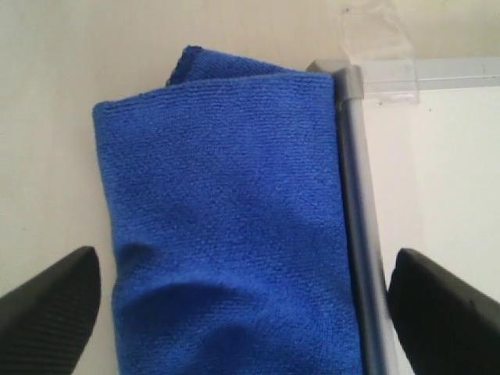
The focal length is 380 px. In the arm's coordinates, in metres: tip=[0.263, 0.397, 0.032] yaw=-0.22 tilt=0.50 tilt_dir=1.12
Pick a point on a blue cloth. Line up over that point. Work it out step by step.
Blue cloth: pixel (219, 159)
Spot straight below the gripper: (247, 274)
Error right in the picture ≈ -0.011 m
Error up in the picture ≈ 0.034 m
Picture right, in the arm's axes = (cos(yaw), sin(yaw)) = (cos(-0.22), sin(-0.22)) = (0.976, -0.218)
Picture up, in the arm's axes = (-sin(yaw), cos(yaw)) = (0.218, 0.976)
Move = error right × picture right + error up × picture up = -0.011 × (0.976, -0.218) + 0.034 × (0.218, 0.976) = (-0.003, 0.036) m
Target = tip + move = (0.263, 0.397) + (-0.003, 0.036) = (0.260, 0.433) m
Length of the move = √((-0.003)² + 0.036²) = 0.036 m
Lined up before the move (within 0.02 m)? 0.036 ≥ 0.02, so no
